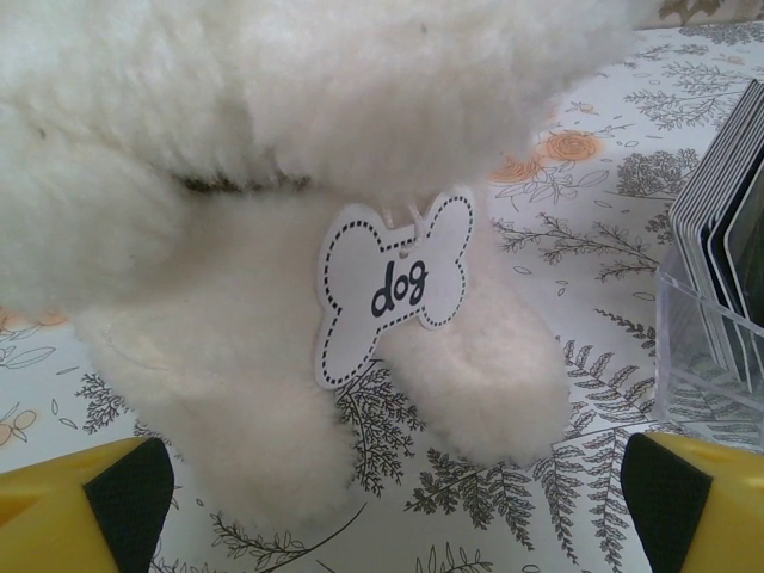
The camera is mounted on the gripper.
In gripper coordinates, the offset from the fingertips to the white plush dog at (390, 102) is one millimetre to the left, sixty-eight millimetres up and fifteen millimetres back.
